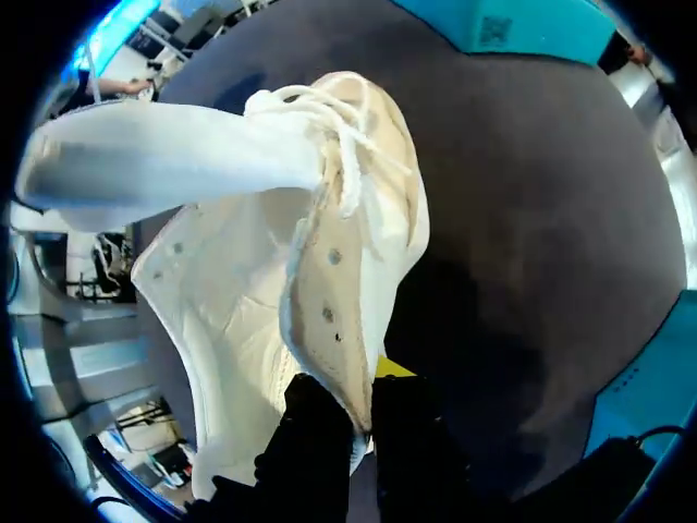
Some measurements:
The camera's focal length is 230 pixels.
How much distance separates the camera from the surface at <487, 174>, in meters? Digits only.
0.157
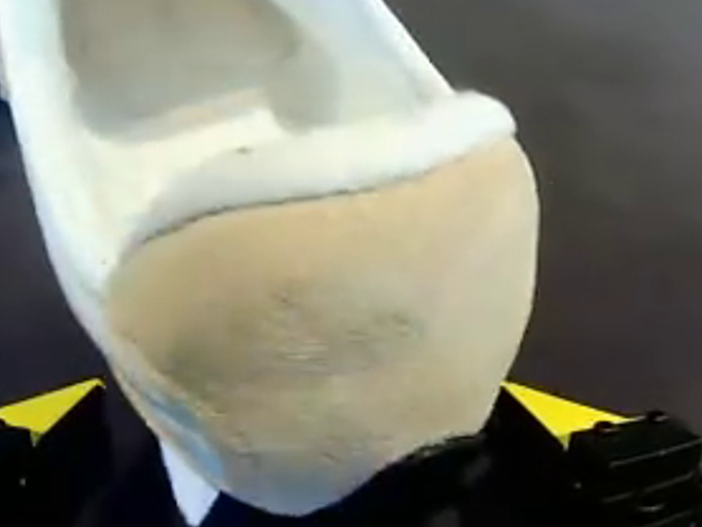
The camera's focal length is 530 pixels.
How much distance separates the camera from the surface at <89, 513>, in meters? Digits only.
0.131
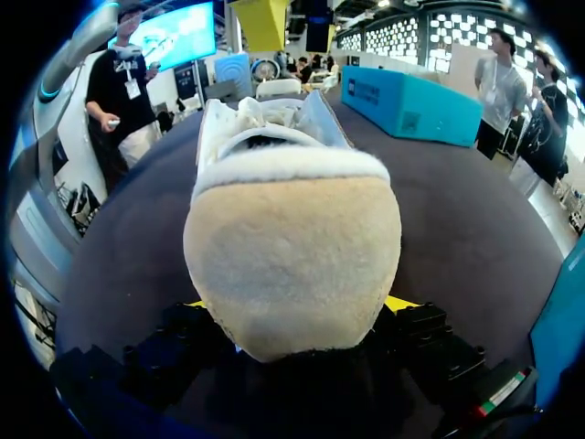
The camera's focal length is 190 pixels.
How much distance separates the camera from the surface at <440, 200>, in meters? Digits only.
0.202
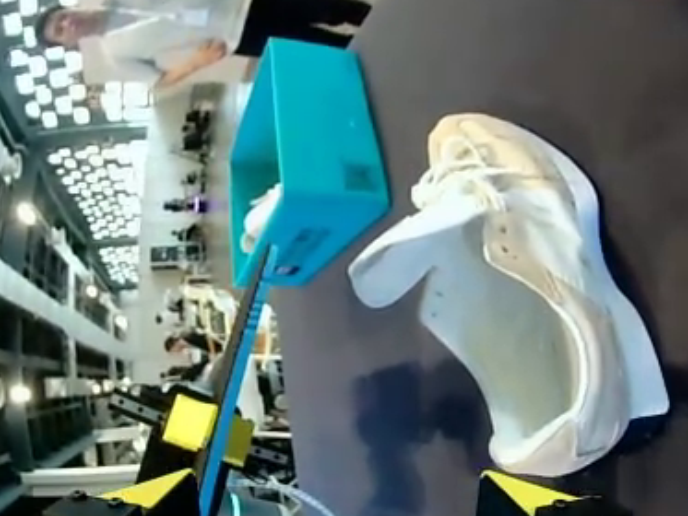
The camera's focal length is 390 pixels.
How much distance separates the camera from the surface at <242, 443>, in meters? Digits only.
0.186
